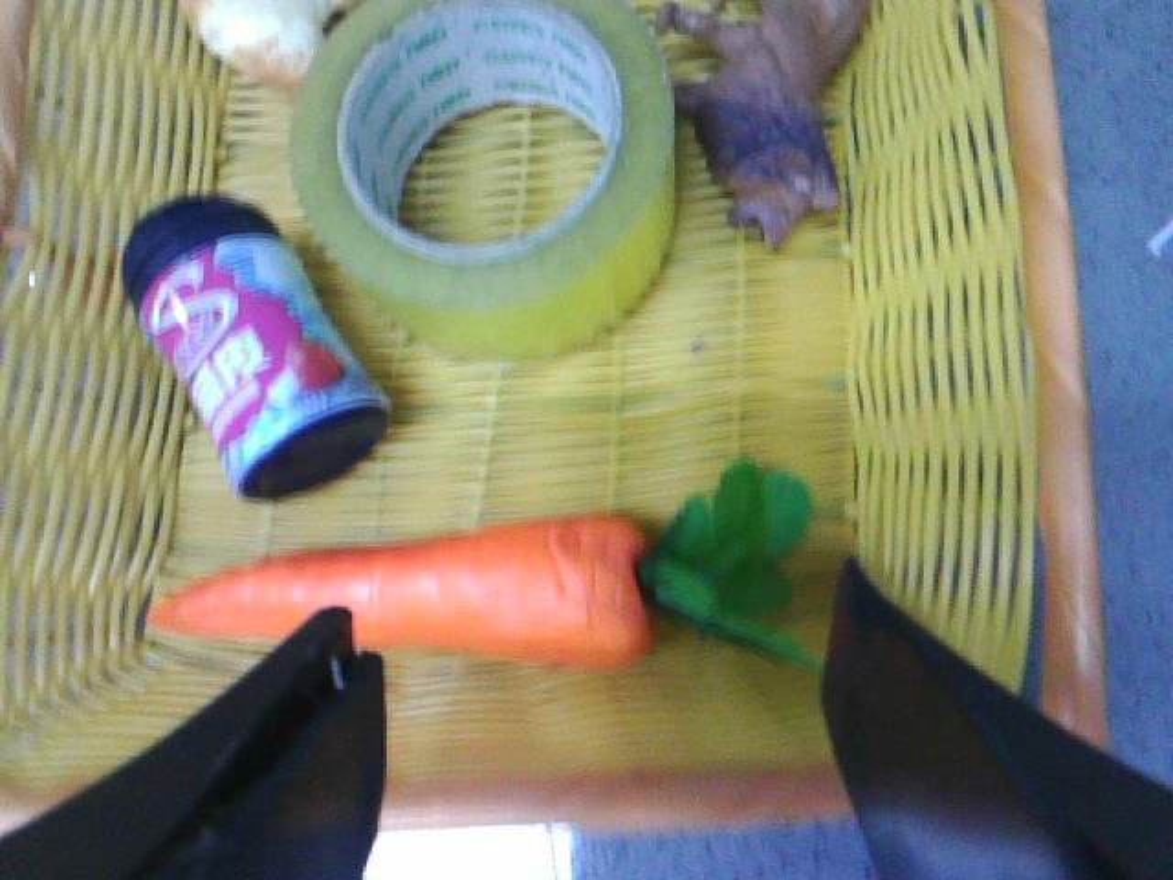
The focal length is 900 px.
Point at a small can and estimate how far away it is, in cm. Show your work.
Location: (290, 407)
Endpoints: (174, 202), (330, 476)
Apparent span = √((330 - 174)² + (476 - 202)²) = 315 px
Actual span ≈ 8.9 cm
Depth = focal length · actual span / apparent span = 900 · 8.9 / 315 = 25.4 cm
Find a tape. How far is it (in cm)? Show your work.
Location: (405, 65)
Endpoints: (295, 179), (673, 179)
Apparent span = 673 - 295 = 378 px
Actual span ≈ 10.7 cm
Depth = focal length · actual span / apparent span = 900 · 10.7 / 378 = 25.5 cm
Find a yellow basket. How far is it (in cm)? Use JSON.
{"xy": [889, 358], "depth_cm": 27.4}
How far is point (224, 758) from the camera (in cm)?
7.9
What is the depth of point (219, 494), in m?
0.283
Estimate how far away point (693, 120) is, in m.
0.302
